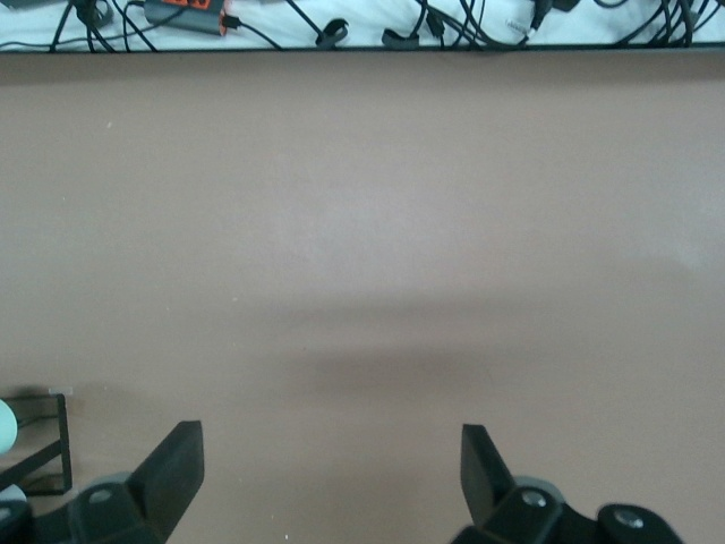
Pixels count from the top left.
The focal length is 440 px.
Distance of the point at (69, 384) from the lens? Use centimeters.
57.5
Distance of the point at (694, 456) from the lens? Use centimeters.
58.7
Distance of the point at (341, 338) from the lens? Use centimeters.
57.5
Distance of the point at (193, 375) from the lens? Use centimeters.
57.6
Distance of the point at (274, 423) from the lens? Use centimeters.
58.0
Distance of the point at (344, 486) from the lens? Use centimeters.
58.4
